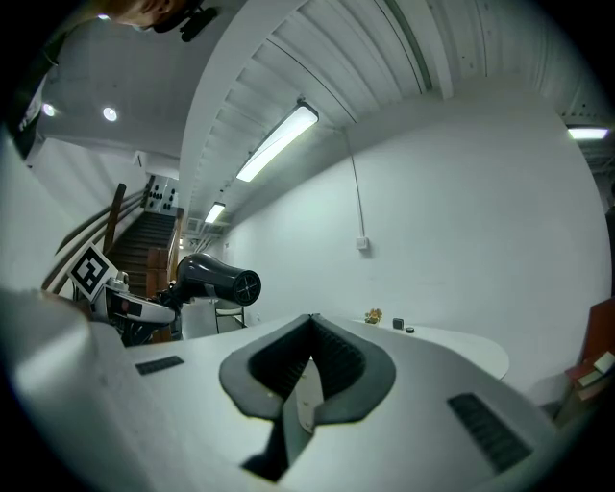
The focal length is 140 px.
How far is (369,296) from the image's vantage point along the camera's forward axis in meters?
0.96

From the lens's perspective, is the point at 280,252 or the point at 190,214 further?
the point at 190,214

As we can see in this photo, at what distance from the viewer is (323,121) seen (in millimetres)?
1189

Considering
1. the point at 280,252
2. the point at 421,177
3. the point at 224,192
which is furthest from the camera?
the point at 224,192

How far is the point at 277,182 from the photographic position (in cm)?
203.3

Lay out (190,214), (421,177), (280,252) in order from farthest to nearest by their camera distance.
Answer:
(190,214) → (280,252) → (421,177)

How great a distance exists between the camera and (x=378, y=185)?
100.2 cm

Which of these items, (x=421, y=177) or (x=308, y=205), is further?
(x=308, y=205)

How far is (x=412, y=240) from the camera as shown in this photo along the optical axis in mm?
809

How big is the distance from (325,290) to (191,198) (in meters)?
3.13

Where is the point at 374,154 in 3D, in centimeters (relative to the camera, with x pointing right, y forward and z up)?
(54.2, 103.5, 74.7)

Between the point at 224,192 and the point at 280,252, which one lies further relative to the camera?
the point at 224,192

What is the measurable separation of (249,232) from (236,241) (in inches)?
25.72

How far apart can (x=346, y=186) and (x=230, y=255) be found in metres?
3.06

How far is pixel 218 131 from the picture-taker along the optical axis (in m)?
1.16

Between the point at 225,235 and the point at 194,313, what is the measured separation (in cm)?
211.8

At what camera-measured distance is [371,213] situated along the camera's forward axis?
1.03 metres

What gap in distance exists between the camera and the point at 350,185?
1176mm

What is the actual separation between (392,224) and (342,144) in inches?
37.75

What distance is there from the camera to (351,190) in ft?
3.82

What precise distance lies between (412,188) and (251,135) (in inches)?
63.79

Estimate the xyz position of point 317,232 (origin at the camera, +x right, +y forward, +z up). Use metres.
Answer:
(0.082, 1.375, 0.116)

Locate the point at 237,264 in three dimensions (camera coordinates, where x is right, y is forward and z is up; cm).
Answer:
(-144.1, 276.0, -41.7)
